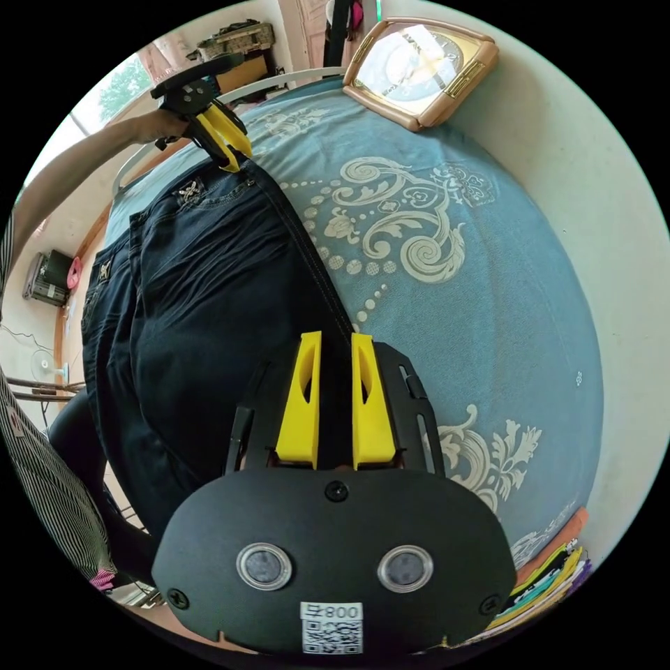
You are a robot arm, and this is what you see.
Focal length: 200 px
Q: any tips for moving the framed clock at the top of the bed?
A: hold the frame with both hands, mind the glass
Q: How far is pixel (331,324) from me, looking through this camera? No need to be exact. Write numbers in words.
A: twenty-one centimetres
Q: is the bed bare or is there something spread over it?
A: it's covered with a blue patterned sheet or blanket.
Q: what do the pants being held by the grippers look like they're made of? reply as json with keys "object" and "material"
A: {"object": "pants", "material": "denim"}
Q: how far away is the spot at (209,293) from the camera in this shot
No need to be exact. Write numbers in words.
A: twenty-two centimetres
